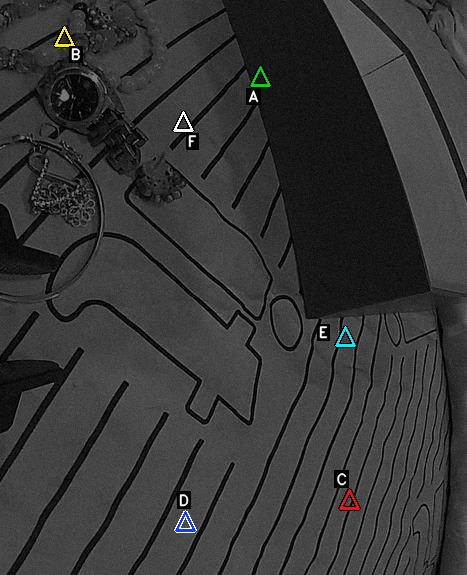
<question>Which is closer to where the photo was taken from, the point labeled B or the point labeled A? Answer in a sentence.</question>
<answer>Between the point labeled B and the point labeled A, the one more in the foreground is the point labeled B.</answer>
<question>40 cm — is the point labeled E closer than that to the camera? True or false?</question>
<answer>True.</answer>
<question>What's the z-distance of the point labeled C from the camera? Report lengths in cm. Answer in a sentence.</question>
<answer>Seen from the camera, the point labeled C lies at a depth of 20.5 cm.</answer>
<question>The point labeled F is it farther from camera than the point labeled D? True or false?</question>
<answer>True.</answer>
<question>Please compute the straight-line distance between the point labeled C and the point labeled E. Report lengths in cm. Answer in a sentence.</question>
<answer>The vector from the point labeled C to the point labeled E has a length of 8.9 cm.</answer>
